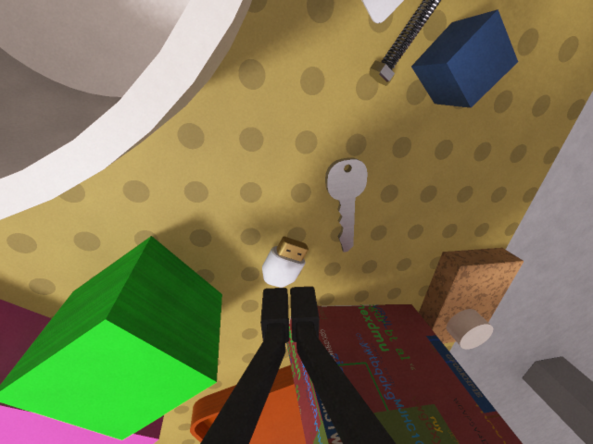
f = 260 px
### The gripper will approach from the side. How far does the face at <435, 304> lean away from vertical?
0 degrees

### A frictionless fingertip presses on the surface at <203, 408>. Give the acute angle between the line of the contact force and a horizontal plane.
0 degrees

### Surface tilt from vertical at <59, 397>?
90 degrees

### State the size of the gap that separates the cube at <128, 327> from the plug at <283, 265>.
27 mm

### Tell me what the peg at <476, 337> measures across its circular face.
24 mm

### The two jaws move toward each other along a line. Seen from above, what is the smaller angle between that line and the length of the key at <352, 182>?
86 degrees

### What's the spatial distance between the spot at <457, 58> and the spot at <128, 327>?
144 mm

